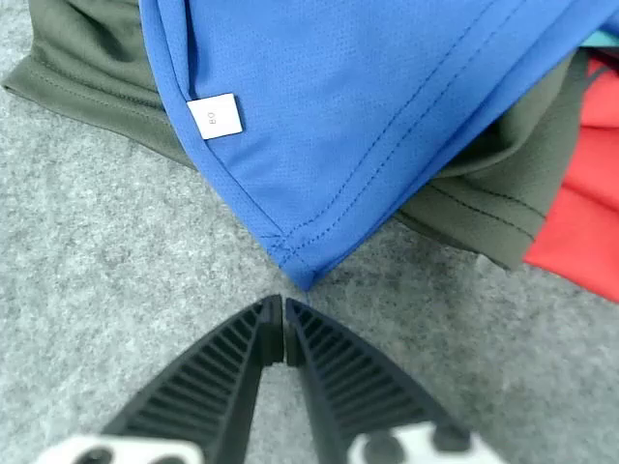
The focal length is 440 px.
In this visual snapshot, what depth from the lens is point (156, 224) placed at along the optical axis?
0.178 meters

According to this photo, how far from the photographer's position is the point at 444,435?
0.253ft

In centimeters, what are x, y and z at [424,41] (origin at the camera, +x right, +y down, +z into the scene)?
(3.4, -5.2, 12.2)

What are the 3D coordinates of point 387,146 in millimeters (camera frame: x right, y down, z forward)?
(27, -26, 137)

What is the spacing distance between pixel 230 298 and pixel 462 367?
89mm

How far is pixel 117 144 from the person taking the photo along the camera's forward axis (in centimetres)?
18.4

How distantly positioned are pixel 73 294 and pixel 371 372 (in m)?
0.130

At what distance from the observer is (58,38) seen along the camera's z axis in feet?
0.604

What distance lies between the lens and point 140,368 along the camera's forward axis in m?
0.170

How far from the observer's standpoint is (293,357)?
0.400 feet

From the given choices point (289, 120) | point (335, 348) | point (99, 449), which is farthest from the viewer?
point (289, 120)

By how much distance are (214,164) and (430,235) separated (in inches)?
3.28

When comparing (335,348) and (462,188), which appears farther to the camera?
(462,188)

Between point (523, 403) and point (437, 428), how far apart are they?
0.313 ft

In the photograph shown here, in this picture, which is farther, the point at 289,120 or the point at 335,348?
the point at 289,120

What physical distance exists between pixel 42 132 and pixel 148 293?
0.082m

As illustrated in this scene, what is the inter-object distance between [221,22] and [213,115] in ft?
0.097

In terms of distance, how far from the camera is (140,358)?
0.561ft

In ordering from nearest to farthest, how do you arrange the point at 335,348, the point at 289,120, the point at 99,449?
the point at 99,449, the point at 335,348, the point at 289,120

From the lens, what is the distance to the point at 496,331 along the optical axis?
158 millimetres

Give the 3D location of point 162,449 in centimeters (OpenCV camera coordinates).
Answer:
(-2.3, 3.7, 7.4)

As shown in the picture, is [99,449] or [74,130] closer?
[99,449]

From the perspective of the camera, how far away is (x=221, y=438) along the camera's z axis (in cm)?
8.1
